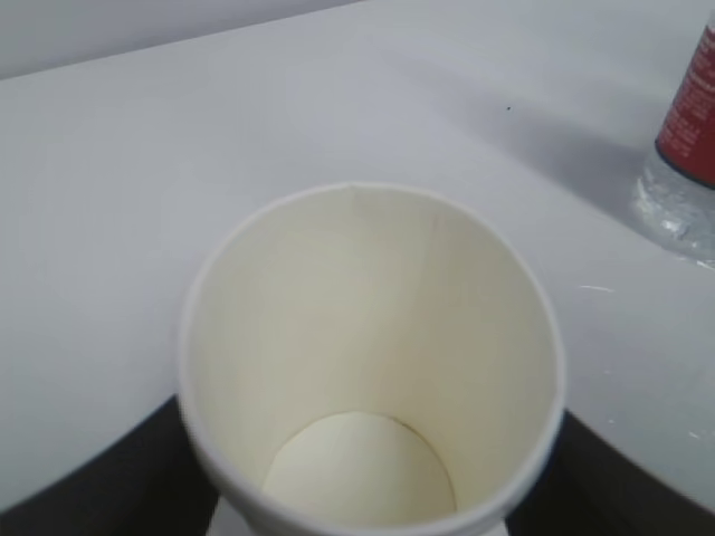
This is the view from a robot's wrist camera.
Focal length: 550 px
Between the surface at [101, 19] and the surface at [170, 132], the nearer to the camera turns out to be the surface at [170, 132].
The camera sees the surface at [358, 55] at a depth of 373 mm.
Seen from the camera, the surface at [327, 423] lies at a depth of 152 mm.
